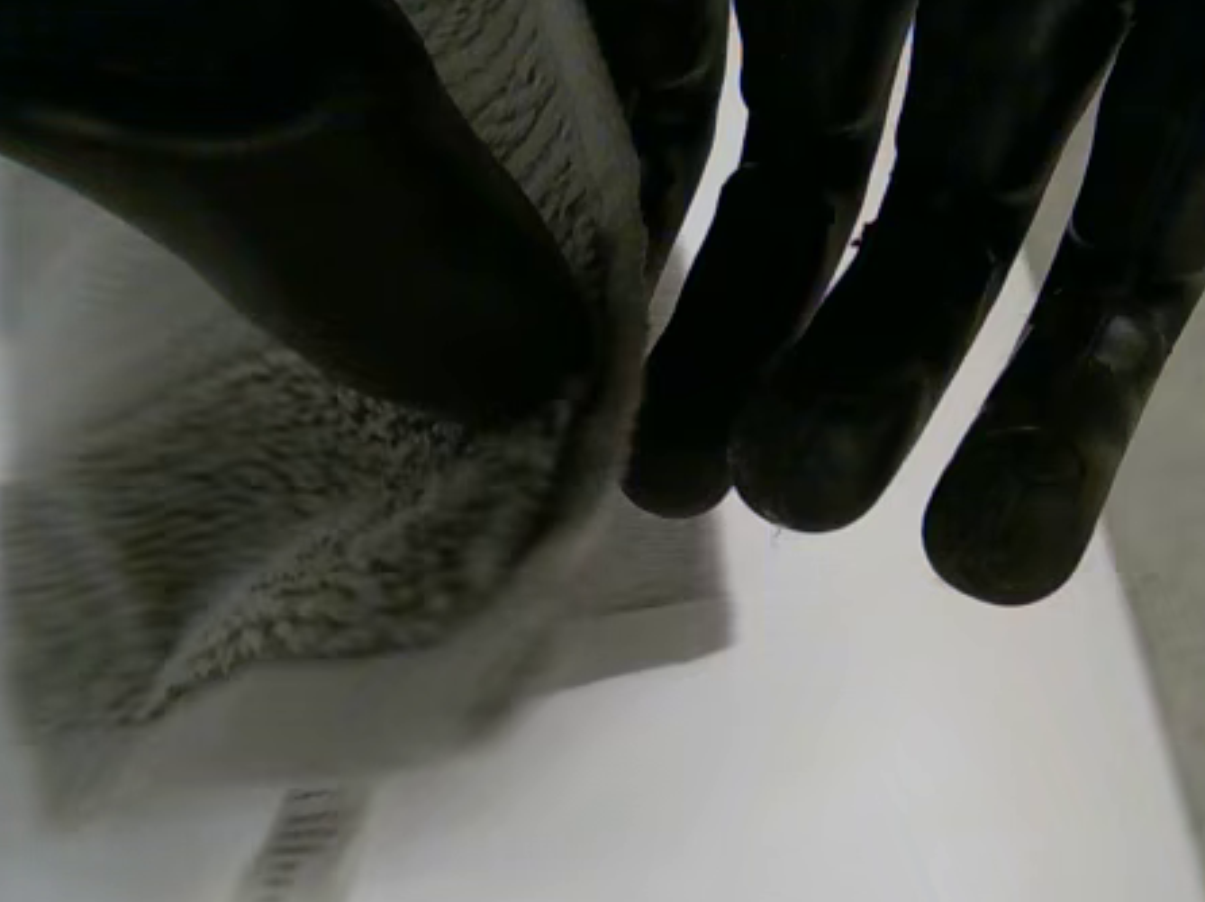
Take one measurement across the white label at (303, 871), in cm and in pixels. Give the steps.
Physical size ≈ 2.5 cm
Endpoints: (253, 857), (349, 885)
Size in pixels = sqrt((349 - 253)^2 + (885 - 857)^2) = 100 px
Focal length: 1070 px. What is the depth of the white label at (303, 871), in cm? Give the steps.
Depth = focal length * physical size / size in pixels = 1070 * 2.5 / 100 = 26.8 cm
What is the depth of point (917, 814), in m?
0.439
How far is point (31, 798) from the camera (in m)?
0.231
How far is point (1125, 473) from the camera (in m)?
0.621
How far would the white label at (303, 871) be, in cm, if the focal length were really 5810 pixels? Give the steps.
Depth = focal length * physical size / size in pixels = 5810 * 2.5 / 100 = 145.2 cm
